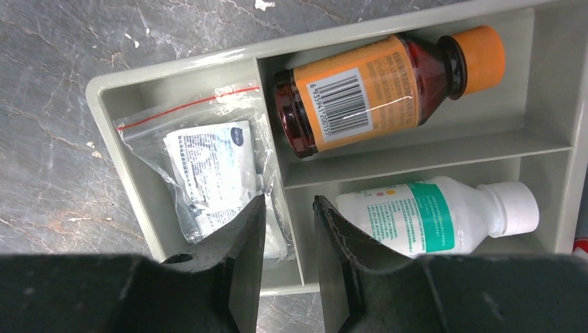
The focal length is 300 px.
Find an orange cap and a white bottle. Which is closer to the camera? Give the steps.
Orange cap: at (478, 41), depth: about 12.6 cm
White bottle: at (435, 216), depth: about 14.9 cm
Comparison: 12.6 < 14.9
Closer: orange cap
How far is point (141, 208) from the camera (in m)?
0.168
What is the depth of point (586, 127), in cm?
13.6
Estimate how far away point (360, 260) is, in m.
0.071
